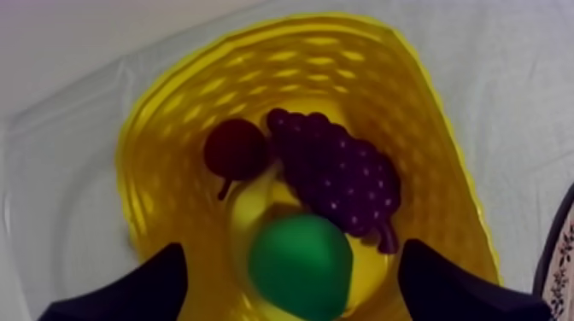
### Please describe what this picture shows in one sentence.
The picture shows a yellow basket on a pale surface, containing a purple bunch of grapes, a round red item with a stem and a green rounded item, with dark gripper fingers at the lower edge.

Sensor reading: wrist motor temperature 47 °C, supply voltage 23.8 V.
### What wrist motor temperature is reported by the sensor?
The reported wrist motor temperature is 47 °C.

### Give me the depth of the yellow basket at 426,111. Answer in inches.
Looks like 7.6 inches.

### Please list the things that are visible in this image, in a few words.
Yellow basket, purple grapes, red round item, green rounded item, gripper fingers

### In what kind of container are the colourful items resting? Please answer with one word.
Basket

